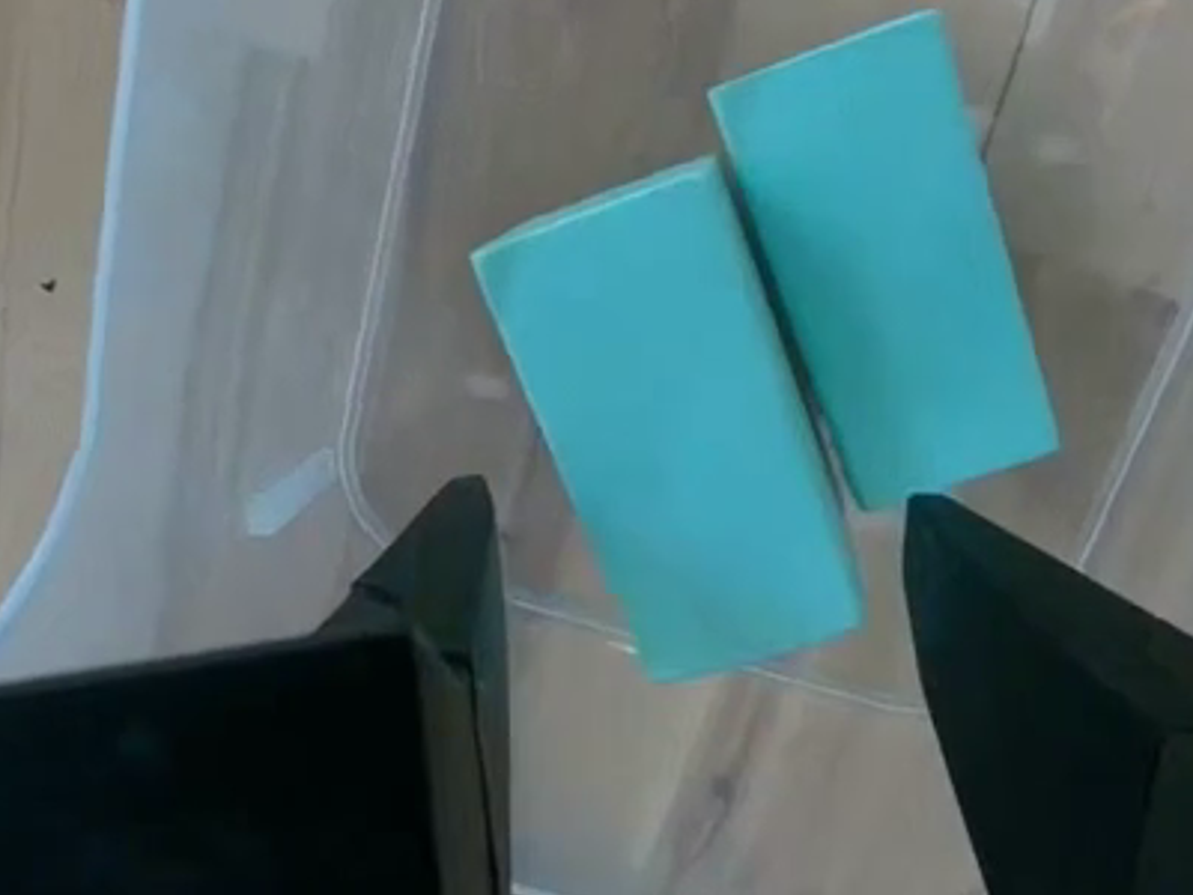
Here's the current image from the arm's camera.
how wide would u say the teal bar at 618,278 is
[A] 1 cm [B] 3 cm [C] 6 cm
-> B
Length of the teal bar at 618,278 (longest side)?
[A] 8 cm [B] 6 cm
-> B
